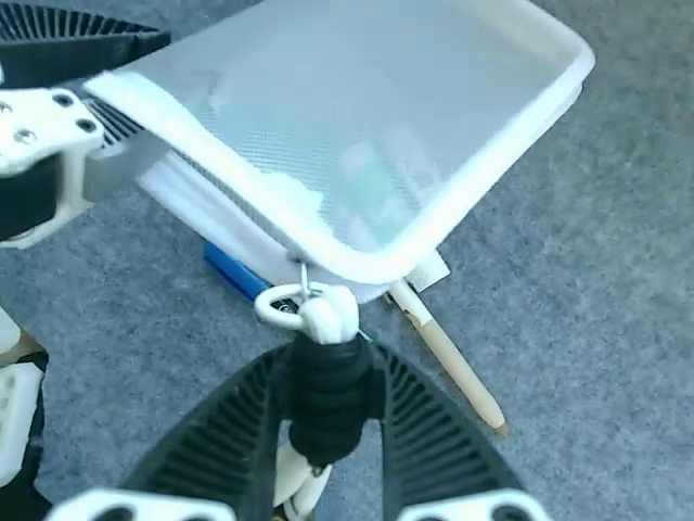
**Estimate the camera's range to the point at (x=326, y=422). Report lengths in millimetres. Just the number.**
112

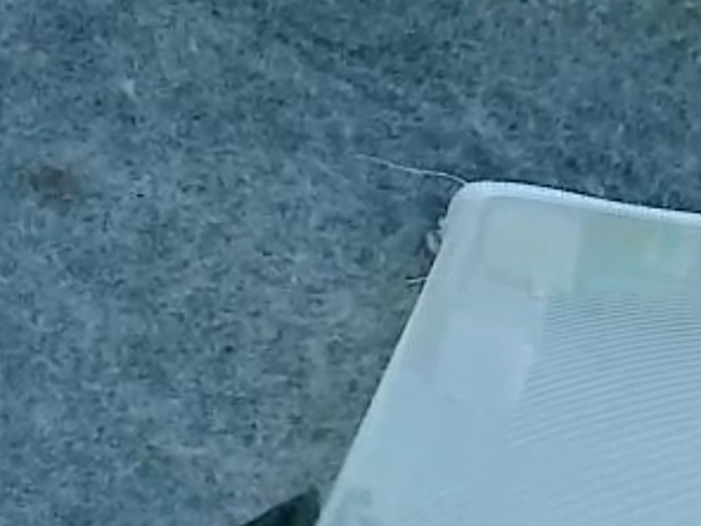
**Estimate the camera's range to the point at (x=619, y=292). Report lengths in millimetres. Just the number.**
233

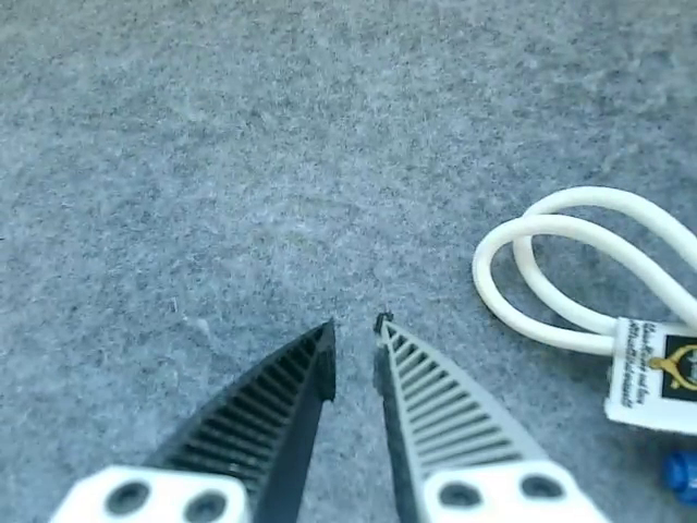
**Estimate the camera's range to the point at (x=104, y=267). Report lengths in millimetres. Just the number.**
179

